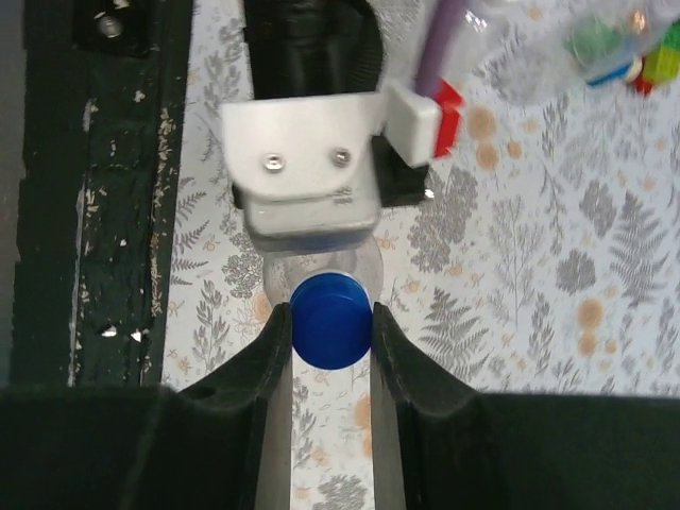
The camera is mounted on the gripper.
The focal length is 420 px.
How far is the blue cap near column 332, row 310 from where the picture was taken? Answer: 14 cm
